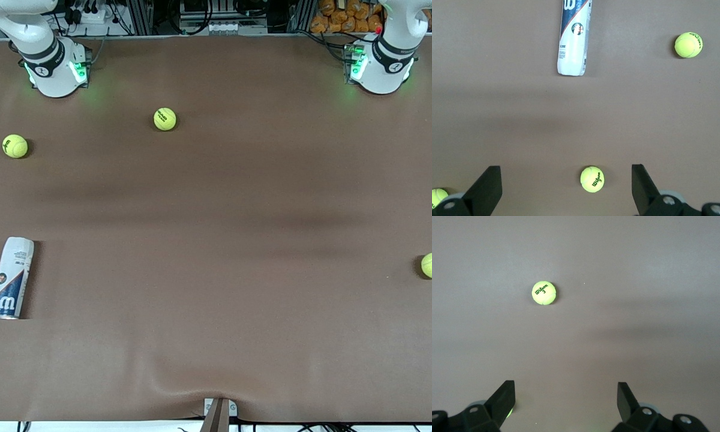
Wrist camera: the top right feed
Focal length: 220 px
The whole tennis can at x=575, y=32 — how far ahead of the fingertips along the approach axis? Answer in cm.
39.9 centimetres or so.
